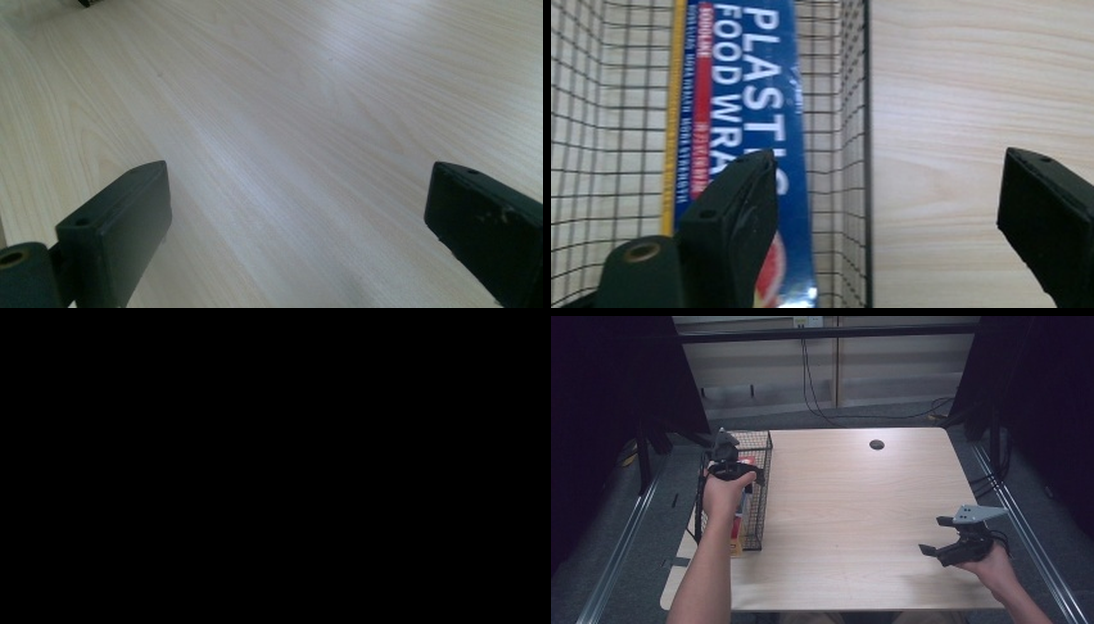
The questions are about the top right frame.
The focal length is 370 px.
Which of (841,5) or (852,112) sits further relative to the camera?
(841,5)

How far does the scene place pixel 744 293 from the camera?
76 mm

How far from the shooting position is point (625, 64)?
0.233 m

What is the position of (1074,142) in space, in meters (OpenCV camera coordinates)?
(0.196, -0.009, 0.269)

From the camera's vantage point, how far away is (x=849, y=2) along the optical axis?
22.2 centimetres

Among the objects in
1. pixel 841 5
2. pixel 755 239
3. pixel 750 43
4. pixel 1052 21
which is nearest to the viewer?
pixel 755 239

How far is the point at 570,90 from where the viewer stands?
22.5 centimetres

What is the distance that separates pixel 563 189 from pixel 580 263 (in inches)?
1.69

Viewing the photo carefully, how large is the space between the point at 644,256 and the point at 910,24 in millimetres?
245

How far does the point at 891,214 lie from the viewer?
0.245 metres

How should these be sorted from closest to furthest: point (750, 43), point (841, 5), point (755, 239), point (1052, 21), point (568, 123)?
point (755, 239)
point (750, 43)
point (568, 123)
point (841, 5)
point (1052, 21)

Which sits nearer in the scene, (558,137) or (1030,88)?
(558,137)

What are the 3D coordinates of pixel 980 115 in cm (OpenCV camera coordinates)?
(11.6, -2.8, 26.1)

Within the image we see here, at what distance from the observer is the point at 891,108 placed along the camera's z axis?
25.3 cm

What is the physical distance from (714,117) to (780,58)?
1.45 inches

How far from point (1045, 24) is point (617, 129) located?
0.316 metres

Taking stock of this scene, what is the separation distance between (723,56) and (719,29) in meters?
0.013

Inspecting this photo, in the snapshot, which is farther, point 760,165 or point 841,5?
point 841,5

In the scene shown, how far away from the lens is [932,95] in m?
0.258

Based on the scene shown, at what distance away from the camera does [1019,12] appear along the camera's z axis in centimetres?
27.5

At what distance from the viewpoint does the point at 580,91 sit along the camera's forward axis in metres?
0.226

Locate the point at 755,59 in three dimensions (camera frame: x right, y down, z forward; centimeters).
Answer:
(-2.7, -3.8, 15.2)

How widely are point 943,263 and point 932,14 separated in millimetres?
180
